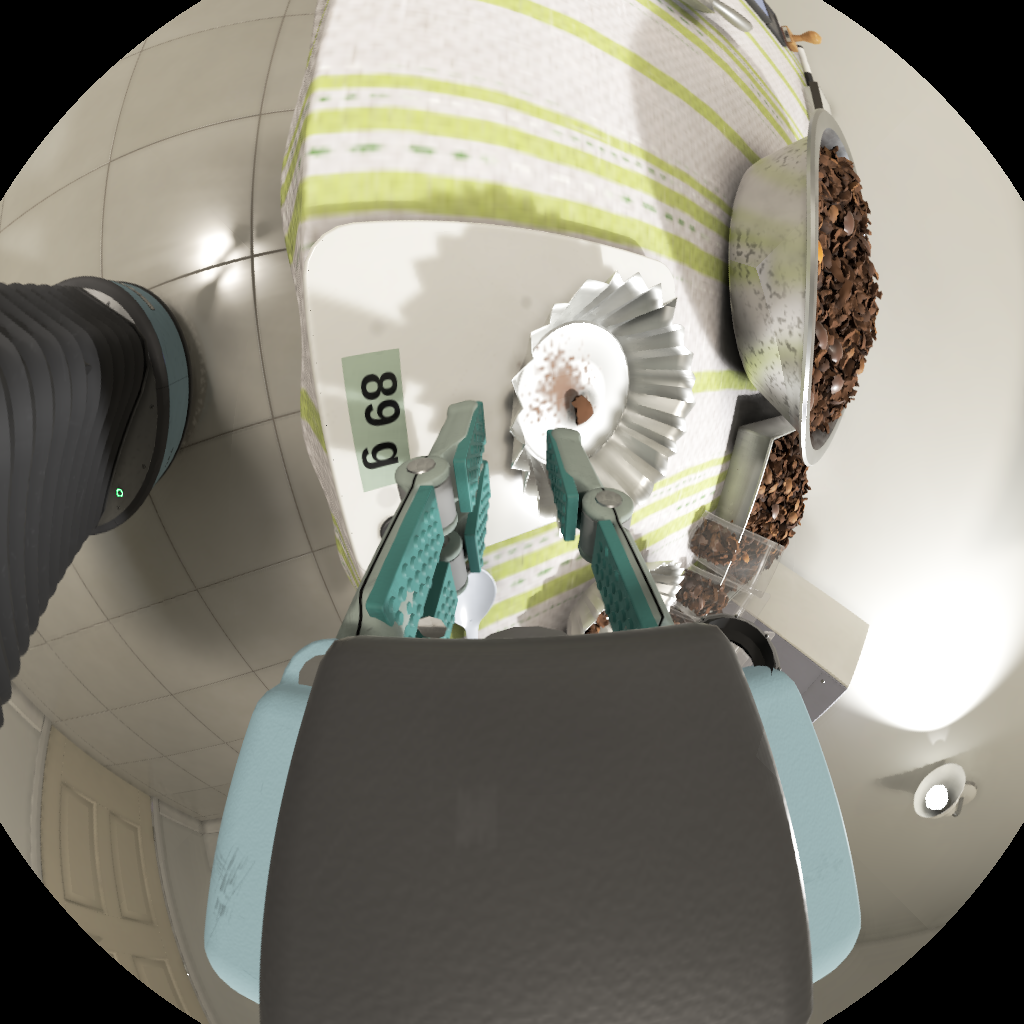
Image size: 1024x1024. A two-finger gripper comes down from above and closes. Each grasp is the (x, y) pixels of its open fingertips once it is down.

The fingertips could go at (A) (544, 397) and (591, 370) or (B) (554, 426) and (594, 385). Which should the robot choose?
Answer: B

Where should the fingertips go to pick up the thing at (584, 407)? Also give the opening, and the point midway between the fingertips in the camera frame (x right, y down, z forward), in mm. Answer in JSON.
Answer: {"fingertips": [[556, 419], [599, 397]], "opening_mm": 33, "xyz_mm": [37, -58, 194]}

